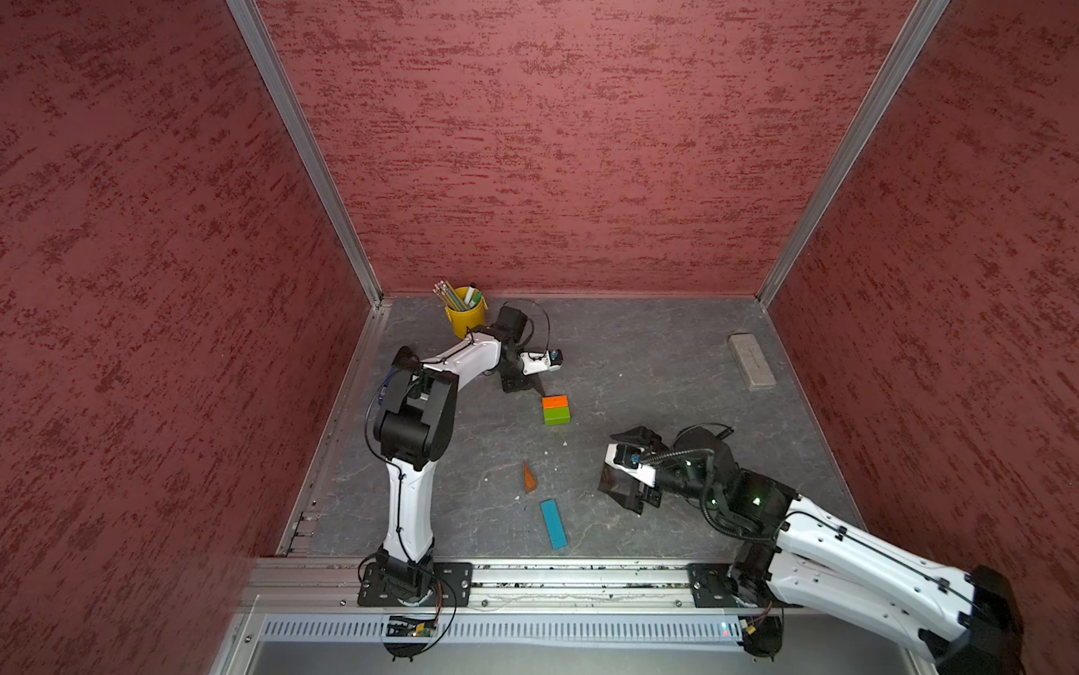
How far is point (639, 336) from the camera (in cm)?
114.4
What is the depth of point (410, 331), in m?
1.16
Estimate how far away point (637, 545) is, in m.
0.81
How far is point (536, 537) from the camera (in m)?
0.81
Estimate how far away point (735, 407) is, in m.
1.00
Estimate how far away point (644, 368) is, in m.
1.08
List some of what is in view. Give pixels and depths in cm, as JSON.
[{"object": "orange brown triangle block", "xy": [531, 482], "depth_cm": 85.3}, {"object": "orange rectangular block", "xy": [553, 401], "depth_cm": 97.7}, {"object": "green rectangular block", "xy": [552, 417], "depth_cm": 94.3}, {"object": "teal long block", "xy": [551, 511], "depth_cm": 83.4}, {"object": "white slotted cable duct", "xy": [371, 627], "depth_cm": 71.6}, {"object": "aluminium mounting rail", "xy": [494, 585], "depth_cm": 76.6}]
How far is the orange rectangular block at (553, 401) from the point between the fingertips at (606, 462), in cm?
26.7
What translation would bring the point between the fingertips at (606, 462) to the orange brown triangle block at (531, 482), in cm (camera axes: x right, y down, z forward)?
-14.3, 7.8, 11.4
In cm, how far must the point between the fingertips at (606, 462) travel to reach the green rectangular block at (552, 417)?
23.0
